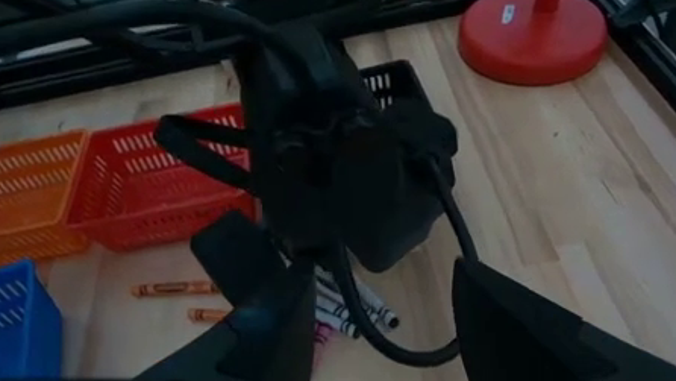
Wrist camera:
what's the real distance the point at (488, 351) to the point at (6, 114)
67.0cm.

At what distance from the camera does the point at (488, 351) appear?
8.5cm.

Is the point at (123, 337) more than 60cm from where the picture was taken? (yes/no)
No.

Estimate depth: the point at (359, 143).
18.7cm.

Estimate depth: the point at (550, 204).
39.7cm.

